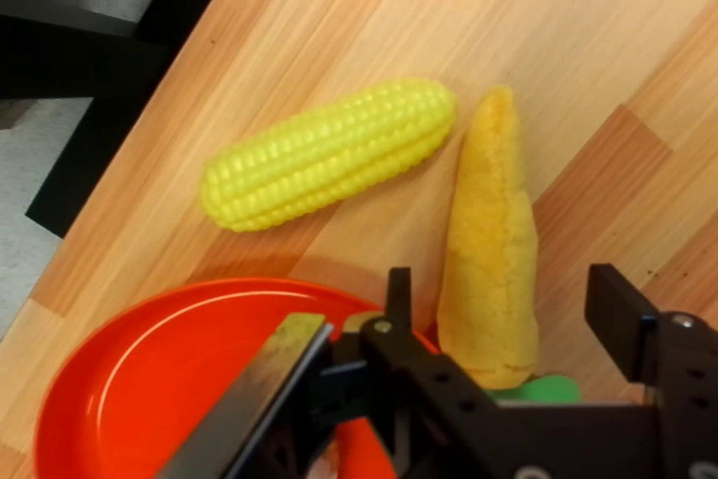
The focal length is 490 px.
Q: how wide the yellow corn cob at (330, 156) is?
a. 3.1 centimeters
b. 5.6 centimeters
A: a
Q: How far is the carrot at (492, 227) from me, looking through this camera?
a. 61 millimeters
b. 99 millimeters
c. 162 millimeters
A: c
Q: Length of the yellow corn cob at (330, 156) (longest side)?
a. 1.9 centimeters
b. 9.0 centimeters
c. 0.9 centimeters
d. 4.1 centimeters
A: b
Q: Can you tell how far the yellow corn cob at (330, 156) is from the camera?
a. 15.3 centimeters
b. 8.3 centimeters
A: a
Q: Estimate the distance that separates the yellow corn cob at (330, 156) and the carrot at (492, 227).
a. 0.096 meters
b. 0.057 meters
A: b
